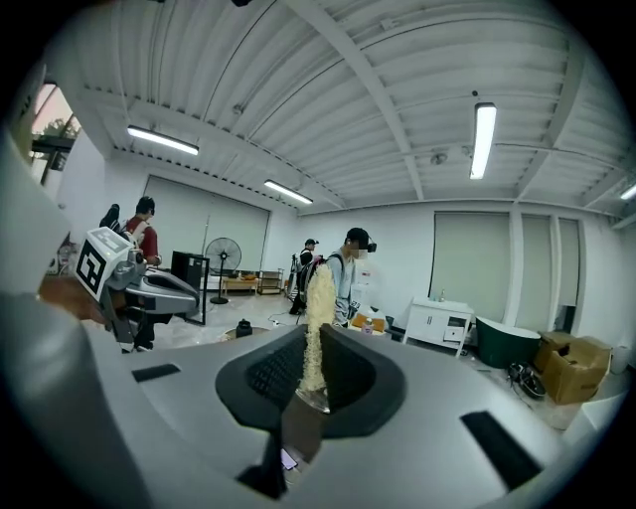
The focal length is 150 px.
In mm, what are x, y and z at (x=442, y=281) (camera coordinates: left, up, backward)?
(-2303, -507, -2288)

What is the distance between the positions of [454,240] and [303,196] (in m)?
3.138

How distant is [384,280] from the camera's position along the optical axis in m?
2.986

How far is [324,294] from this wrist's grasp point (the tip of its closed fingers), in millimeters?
26

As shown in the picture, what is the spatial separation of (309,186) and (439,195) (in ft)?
8.402

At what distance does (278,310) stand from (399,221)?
326.0cm

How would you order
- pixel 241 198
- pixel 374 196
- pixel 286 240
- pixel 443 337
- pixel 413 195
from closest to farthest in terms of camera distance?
pixel 443 337, pixel 413 195, pixel 374 196, pixel 241 198, pixel 286 240

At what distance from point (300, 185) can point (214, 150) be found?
1779mm

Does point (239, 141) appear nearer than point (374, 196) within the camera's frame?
Yes

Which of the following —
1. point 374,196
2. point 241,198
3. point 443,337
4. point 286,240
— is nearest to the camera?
point 443,337

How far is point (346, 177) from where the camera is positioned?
2.685 meters

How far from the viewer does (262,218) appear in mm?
4479

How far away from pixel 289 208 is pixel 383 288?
12.292 feet

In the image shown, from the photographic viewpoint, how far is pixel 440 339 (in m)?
1.793

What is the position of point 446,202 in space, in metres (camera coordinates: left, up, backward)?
(-2.514, 1.018, -2.321)

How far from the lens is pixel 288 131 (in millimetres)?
1669

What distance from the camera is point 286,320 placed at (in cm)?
270.2

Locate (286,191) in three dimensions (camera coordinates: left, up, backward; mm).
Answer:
(615, 1245, -2811)

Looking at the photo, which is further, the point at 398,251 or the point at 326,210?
the point at 326,210

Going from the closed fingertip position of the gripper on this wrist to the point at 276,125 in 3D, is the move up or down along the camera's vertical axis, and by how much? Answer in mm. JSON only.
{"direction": "up", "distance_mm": 1724}

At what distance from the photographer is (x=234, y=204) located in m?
3.836

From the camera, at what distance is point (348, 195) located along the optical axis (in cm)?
347.1

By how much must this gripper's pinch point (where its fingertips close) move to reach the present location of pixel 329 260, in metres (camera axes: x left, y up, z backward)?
(-0.104, -0.002, -1.149)

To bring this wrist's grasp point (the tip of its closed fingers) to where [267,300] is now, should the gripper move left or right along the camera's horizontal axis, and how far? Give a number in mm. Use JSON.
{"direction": "left", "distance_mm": 1285}

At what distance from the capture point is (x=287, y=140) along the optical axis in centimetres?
185.7

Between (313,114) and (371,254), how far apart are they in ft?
9.156
